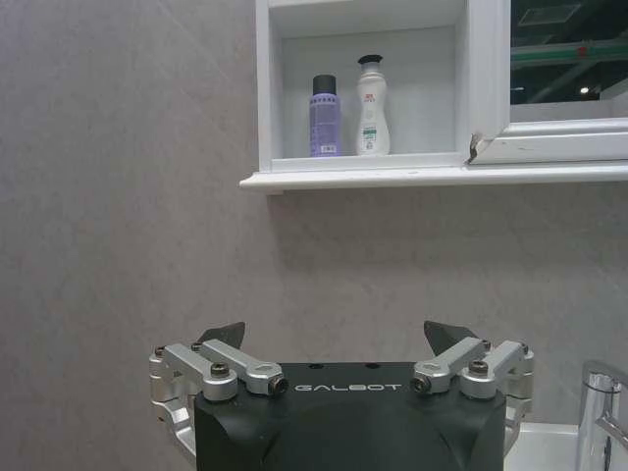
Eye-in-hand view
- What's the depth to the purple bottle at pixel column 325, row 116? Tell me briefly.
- Depth: 554 mm.
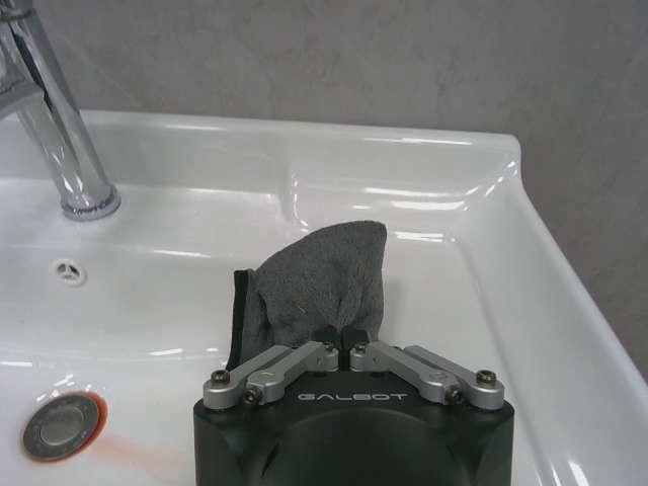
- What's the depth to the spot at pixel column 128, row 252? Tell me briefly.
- Depth: 329 mm.
